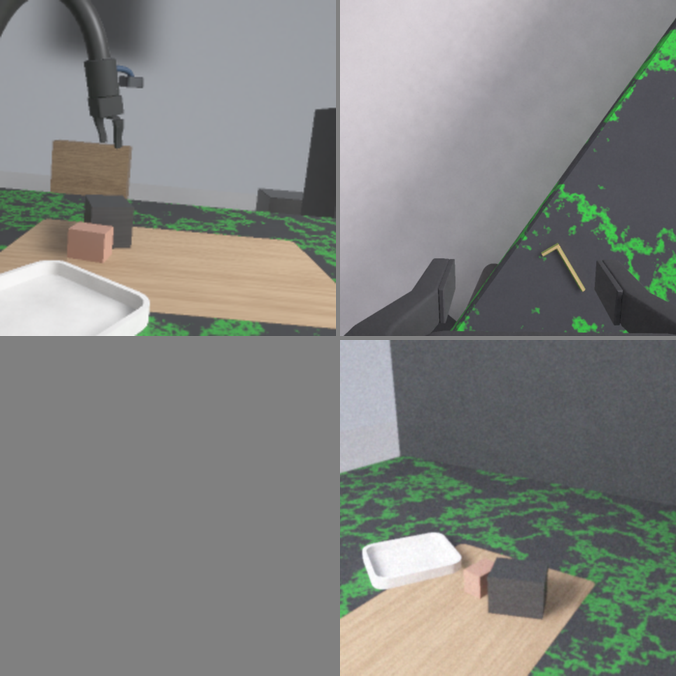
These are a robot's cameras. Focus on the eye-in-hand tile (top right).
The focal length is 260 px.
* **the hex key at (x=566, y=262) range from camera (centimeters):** 23
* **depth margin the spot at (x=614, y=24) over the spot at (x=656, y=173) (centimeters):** 74
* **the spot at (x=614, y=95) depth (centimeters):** 96
